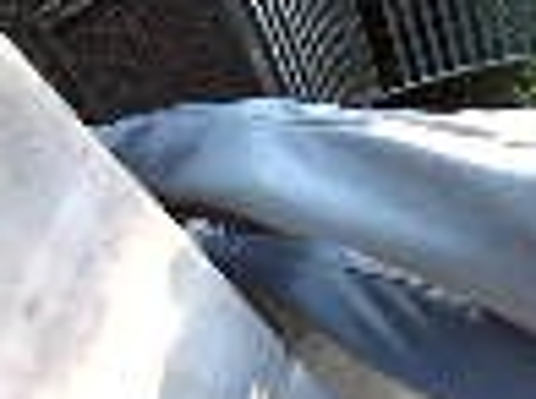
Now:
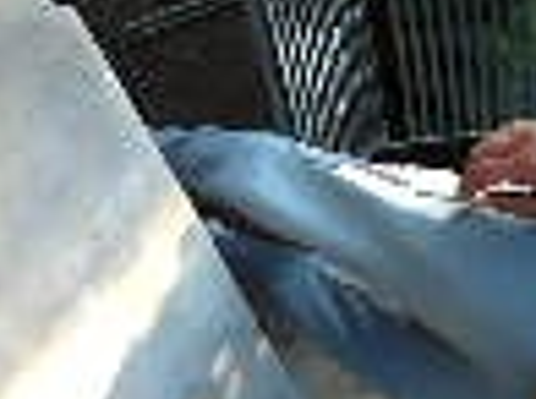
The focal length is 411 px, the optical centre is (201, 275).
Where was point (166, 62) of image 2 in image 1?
[101, 41]
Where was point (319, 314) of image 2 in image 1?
[357, 319]
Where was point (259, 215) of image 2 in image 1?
[266, 209]
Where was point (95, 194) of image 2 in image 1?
[16, 246]
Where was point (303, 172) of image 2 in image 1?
[324, 142]
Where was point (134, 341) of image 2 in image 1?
out of view
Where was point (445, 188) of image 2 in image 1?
out of view
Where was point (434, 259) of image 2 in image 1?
out of view
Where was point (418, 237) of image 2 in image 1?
[534, 213]
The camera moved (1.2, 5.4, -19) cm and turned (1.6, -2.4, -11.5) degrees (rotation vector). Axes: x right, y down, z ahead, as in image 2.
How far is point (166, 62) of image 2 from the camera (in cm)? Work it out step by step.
Match in image 1: (101, 41)
Lens distortion: too large to triangulate
Estimated depth ≈ 103.5 cm
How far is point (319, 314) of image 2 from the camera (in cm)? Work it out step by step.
Match in image 1: (357, 319)
Lens distortion: too large to triangulate
Estimated depth ≈ 76.5 cm
